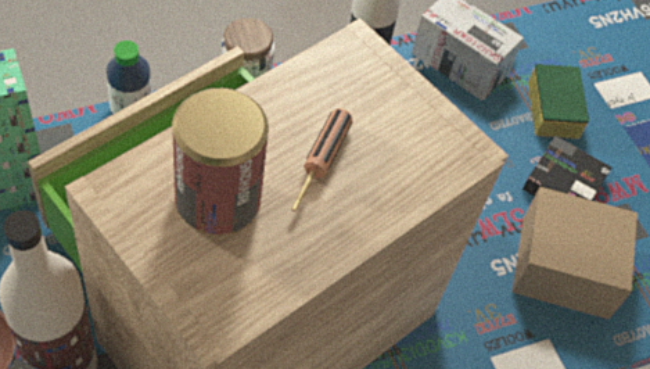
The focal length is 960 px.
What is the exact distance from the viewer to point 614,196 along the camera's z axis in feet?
4.137

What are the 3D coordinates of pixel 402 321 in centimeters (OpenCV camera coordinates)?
(8.4, 14.8, 105.7)

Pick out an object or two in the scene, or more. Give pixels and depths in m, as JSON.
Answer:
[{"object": "box", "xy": [466, 45], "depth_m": 1.274}, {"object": "bottle", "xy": [128, 76], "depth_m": 1.159}]

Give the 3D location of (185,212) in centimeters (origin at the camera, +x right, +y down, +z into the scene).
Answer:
(-11.6, 2.3, 79.1)

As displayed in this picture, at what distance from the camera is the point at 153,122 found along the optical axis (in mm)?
1095

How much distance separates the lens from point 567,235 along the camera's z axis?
1132 mm

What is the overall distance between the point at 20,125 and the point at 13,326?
24.4 centimetres

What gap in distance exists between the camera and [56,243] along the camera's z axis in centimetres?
113.2

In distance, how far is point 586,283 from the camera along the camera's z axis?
1.111 metres

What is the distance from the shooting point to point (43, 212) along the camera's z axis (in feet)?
3.575

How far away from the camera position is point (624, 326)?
1158mm

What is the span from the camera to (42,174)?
40.66 inches

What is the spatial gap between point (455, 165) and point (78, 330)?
39.6cm
